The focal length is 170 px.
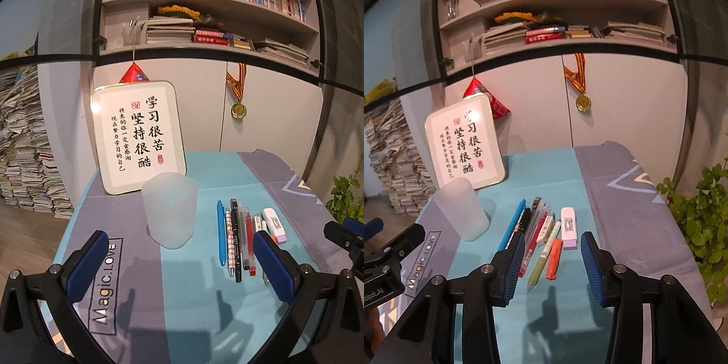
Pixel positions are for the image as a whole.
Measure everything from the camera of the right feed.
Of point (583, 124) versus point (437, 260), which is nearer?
point (437, 260)

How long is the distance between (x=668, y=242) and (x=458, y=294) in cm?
28.1

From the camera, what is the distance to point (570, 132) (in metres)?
0.677

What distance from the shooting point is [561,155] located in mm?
493

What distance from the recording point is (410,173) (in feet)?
3.049

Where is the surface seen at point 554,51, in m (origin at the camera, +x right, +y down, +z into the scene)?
(0.028, -0.488, 0.505)

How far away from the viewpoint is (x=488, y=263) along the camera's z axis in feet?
0.793

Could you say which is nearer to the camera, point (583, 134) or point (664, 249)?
point (664, 249)

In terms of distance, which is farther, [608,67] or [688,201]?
[608,67]

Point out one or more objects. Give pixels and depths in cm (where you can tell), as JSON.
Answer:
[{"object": "leafy plant", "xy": [727, 221]}, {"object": "pens", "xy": [532, 226], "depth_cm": 28.9}, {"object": "hanging medal", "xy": [583, 102], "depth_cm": 58.5}, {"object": "orange marker", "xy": [554, 258], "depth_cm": 22.4}, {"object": "white eraser", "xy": [569, 228], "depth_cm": 25.9}]

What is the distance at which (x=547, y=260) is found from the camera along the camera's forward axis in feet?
0.768

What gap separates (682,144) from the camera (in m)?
0.630

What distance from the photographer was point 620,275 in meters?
0.063

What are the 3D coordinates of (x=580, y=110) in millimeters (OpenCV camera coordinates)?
(130, -277, 619)

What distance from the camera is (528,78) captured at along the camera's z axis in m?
0.560

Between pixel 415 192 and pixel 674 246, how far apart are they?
1452 mm

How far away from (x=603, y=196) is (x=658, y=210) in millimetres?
113

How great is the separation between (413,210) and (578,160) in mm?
1460
